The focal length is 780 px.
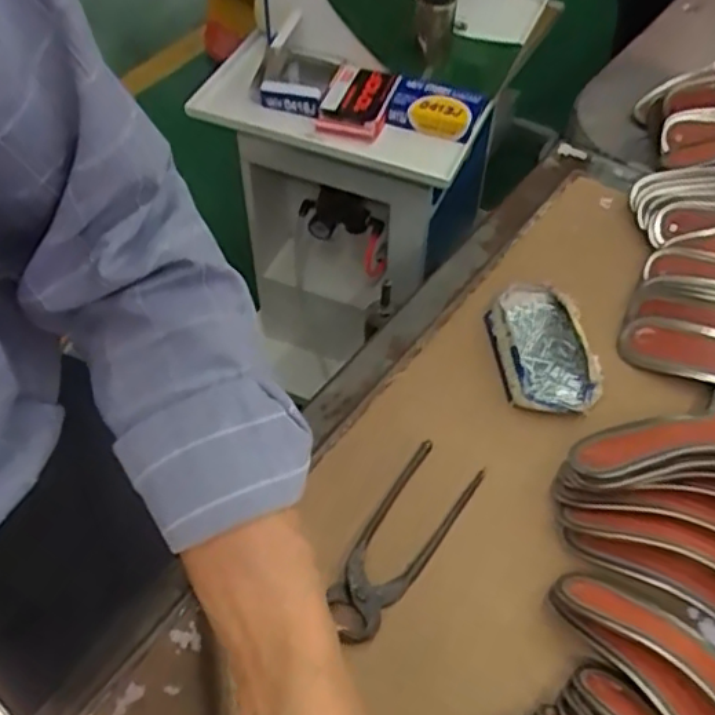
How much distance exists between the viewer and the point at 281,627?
0.31m

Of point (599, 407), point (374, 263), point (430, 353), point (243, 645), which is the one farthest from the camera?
point (374, 263)

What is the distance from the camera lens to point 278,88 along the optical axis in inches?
40.34

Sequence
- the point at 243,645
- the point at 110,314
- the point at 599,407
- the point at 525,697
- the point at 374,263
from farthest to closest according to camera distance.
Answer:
the point at 374,263 → the point at 599,407 → the point at 525,697 → the point at 110,314 → the point at 243,645

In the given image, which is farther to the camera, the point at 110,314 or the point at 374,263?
the point at 374,263

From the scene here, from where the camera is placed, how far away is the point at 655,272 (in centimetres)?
69.1

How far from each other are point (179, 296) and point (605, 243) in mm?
529

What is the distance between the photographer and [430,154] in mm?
975

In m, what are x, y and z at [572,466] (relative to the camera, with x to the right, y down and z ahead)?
(0.160, 0.081, 0.576)

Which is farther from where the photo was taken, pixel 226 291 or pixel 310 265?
pixel 310 265

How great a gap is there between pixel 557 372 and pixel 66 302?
43.5 centimetres

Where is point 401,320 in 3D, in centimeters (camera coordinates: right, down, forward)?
(4.0, -3.4, 70.9)

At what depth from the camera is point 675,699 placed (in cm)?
48.2

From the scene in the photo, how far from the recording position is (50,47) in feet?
0.97

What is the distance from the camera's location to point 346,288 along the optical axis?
1.34 m

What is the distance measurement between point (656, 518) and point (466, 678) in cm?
17.5

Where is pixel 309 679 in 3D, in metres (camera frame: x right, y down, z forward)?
(-0.019, 0.124, 0.299)

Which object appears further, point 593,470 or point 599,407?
point 599,407

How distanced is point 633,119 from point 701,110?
3.57 inches

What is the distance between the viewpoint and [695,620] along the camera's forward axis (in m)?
0.54

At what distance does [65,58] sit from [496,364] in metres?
0.46

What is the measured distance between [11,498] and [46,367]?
0.268 ft

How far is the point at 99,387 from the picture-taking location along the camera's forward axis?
0.37 meters
